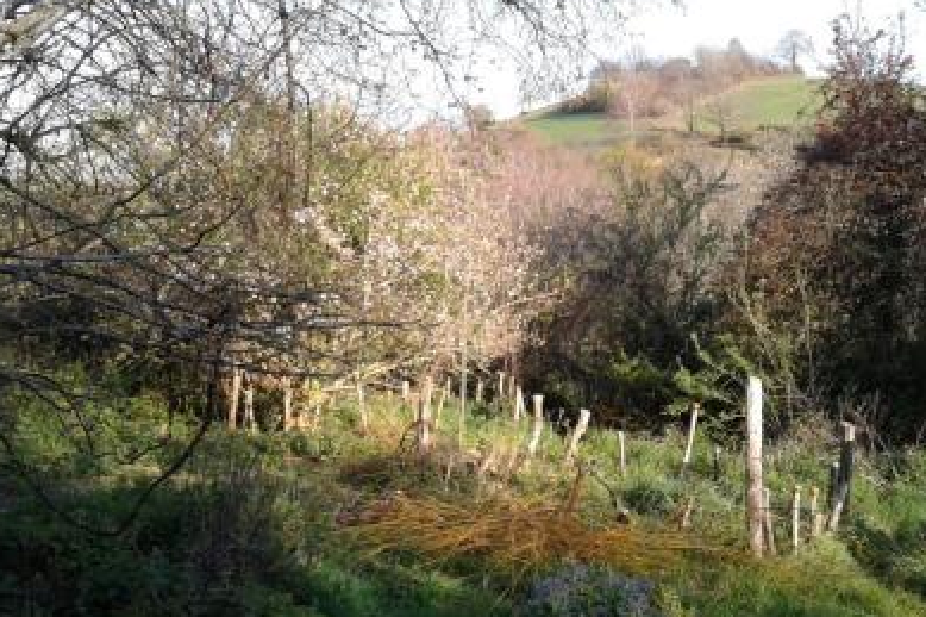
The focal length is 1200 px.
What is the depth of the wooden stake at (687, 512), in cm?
886.7
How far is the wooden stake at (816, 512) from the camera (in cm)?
887.5
